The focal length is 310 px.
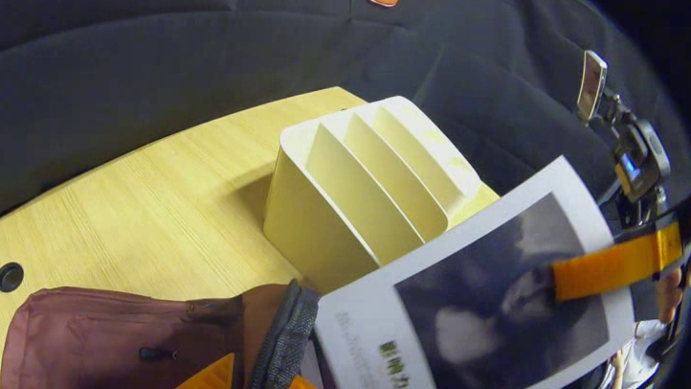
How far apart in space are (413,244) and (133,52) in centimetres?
46.9

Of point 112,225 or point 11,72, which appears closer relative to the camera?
point 11,72

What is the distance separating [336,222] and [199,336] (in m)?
0.202

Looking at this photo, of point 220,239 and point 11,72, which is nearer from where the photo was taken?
point 11,72

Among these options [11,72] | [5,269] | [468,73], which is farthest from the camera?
[468,73]

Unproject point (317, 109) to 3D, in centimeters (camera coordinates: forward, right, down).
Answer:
(79.5, -6.2, -25.7)

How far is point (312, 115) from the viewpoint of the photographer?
2.518 ft

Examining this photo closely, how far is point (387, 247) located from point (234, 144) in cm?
37.9

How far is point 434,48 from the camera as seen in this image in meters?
1.040

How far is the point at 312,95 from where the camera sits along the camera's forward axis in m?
0.849

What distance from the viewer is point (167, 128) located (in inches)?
19.52

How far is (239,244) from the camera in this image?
42.5 centimetres

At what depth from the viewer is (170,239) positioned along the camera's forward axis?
38.3cm

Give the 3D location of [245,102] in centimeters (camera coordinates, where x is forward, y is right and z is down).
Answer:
(63.3, -20.6, -24.0)

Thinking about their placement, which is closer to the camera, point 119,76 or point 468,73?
point 119,76

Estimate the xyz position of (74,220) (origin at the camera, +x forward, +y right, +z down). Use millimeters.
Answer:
(330, -407, 31)

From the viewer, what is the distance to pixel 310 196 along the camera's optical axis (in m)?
0.347

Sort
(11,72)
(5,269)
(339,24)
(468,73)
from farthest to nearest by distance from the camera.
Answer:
(468,73) → (339,24) → (5,269) → (11,72)

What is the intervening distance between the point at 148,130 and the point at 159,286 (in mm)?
322

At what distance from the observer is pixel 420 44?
0.978 m

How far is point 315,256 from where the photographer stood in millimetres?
394

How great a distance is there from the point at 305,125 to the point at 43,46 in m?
0.352

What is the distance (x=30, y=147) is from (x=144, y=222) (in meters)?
0.229
